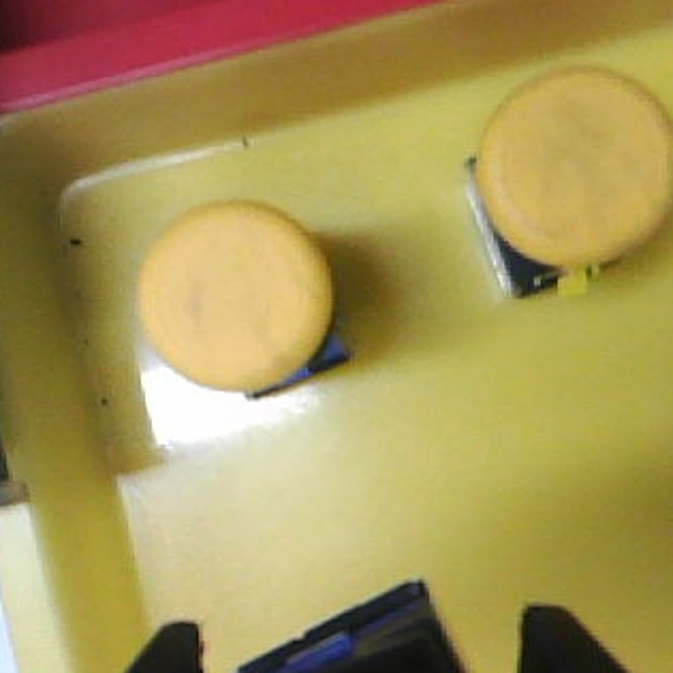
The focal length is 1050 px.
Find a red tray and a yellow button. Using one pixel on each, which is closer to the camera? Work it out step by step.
Red tray: at (16, 13), depth: about 27.7 cm
Yellow button: at (236, 287), depth: about 20.2 cm
Depths: 20.2 < 27.7
Closer: yellow button
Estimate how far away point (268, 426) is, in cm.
27.7
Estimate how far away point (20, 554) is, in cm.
25.1
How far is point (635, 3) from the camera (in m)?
0.26
